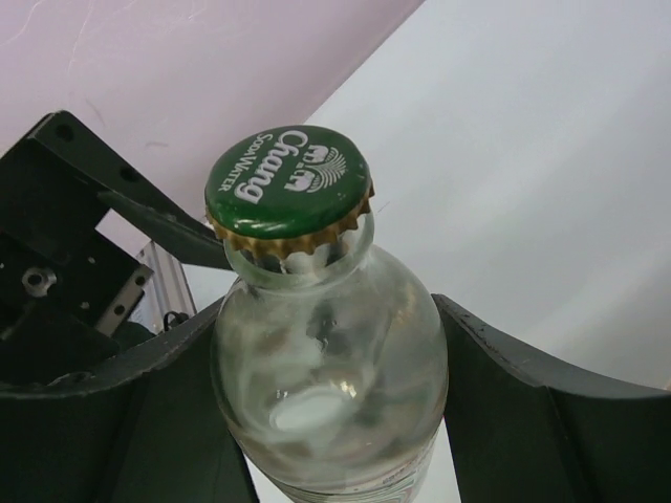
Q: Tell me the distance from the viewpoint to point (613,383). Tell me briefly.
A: Seen from the camera, point (613,383) lies at a depth of 70mm.
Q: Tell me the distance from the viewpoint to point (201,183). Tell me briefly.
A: Seen from the camera, point (201,183) lies at a depth of 731mm.
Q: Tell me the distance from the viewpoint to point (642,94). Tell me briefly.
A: Seen from the camera, point (642,94) lies at a depth of 392mm.
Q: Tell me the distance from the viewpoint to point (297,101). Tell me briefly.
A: Seen from the camera, point (297,101) lies at a depth of 708mm.
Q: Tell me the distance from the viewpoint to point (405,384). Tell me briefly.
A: Seen from the camera, point (405,384) lies at a depth of 100mm.
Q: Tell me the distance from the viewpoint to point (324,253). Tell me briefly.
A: Seen from the camera, point (324,253) lies at a depth of 80mm.
